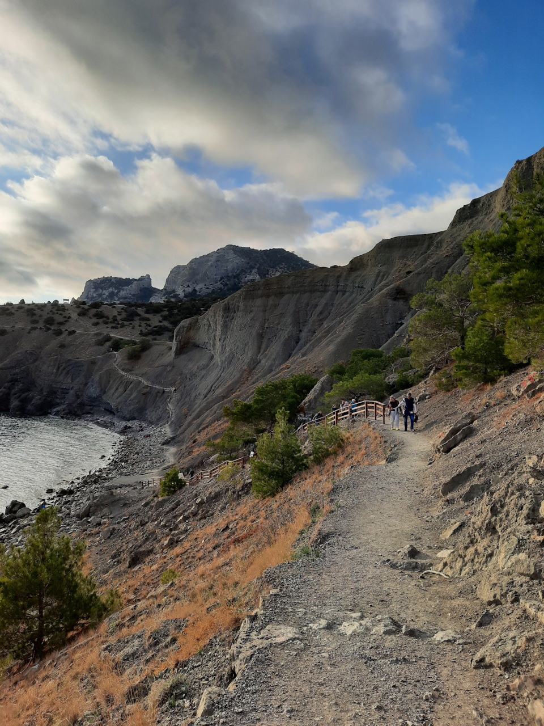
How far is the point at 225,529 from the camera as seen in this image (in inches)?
632

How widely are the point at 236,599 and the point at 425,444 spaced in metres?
10.9

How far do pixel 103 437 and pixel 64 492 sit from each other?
2539 centimetres

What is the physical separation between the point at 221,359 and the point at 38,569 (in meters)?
53.7

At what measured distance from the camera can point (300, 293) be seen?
6284 cm

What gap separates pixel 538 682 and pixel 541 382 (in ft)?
37.5

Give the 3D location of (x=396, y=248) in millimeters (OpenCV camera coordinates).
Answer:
(18109, -16549, 60062)

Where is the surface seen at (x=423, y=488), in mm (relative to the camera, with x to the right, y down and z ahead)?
(4080, 3391, 11195)

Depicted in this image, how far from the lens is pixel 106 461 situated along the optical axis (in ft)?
153

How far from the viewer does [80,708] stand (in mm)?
6398

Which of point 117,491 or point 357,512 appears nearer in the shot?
point 357,512

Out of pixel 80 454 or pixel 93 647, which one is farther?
pixel 80 454

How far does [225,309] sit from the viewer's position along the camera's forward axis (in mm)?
69375

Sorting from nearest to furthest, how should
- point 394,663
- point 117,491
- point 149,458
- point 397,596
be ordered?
1. point 394,663
2. point 397,596
3. point 117,491
4. point 149,458

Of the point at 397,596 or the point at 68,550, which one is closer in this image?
the point at 397,596

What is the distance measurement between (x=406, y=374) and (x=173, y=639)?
25.3 m

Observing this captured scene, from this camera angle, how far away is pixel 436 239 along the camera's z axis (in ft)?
184

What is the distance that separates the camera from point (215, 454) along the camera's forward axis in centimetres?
3506

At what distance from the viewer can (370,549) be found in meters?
8.18

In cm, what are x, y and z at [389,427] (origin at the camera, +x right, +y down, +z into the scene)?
(556, 306, 1970)

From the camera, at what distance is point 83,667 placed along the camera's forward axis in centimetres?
835

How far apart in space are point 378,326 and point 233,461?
28756mm

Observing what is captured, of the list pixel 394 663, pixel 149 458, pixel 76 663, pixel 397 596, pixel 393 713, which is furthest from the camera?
pixel 149 458
